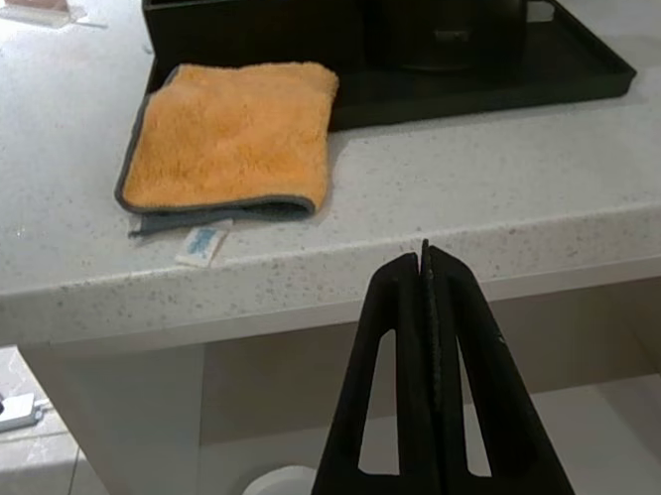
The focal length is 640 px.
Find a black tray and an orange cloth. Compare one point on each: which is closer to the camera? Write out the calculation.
Black tray: pixel (571, 69), depth: about 48.3 cm
Orange cloth: pixel (231, 147), depth: about 40.5 cm
Depths: 40.5 < 48.3
Answer: orange cloth
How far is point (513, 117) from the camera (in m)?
0.445
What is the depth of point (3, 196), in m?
0.407
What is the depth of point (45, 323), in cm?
35.0
